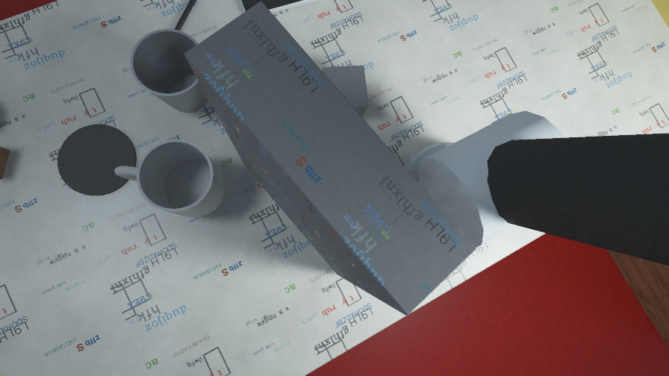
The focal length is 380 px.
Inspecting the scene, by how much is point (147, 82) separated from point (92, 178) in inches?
5.68

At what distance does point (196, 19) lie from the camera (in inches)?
21.04

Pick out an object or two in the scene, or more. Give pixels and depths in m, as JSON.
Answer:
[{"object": "mug", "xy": [178, 178], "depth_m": 0.495}, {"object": "coaster", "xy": [95, 159], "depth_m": 0.487}, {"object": "box", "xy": [325, 163], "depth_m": 0.213}, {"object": "cup", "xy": [168, 69], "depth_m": 0.494}]

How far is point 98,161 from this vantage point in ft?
1.60

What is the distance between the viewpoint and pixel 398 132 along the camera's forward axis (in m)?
0.55

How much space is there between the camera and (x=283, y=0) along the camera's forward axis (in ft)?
1.79

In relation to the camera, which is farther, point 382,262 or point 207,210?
point 207,210

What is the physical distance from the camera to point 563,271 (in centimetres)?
143.1

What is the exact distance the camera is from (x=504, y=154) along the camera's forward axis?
0.34 metres

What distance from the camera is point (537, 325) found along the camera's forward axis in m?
1.39

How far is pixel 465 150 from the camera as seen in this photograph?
372 millimetres

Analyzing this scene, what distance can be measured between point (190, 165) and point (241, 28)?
318 millimetres

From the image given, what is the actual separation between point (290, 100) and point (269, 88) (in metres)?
0.01

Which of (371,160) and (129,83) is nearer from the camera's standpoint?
(371,160)

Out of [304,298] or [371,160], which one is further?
[304,298]

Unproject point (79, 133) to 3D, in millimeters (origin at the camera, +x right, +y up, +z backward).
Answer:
(-325, 70, -489)

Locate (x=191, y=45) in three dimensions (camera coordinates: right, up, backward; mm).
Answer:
(-168, 167, -451)

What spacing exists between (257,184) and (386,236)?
329 millimetres
